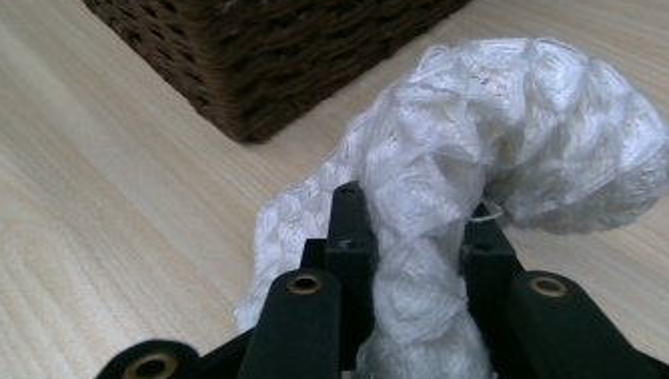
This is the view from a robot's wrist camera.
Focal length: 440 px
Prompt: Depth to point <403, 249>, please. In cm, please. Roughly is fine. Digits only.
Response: 8

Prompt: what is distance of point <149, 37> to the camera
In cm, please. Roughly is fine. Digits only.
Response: 18

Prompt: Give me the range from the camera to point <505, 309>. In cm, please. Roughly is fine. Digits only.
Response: 7

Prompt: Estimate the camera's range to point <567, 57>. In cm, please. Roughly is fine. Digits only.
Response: 8

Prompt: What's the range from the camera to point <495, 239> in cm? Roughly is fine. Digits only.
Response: 8

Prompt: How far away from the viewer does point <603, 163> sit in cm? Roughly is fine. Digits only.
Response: 8

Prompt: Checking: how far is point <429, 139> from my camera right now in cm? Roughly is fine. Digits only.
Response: 8

